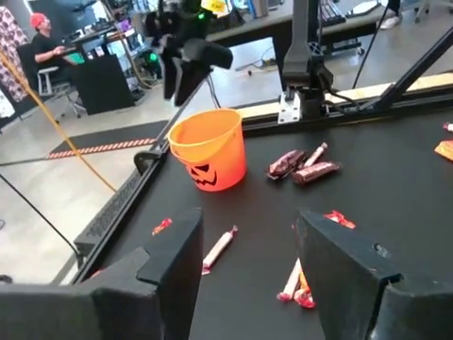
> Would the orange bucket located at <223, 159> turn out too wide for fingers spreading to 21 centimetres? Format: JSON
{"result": false}
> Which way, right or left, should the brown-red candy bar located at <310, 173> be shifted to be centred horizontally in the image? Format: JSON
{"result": "left"}
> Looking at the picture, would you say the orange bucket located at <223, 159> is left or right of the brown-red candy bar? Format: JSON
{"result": "left"}
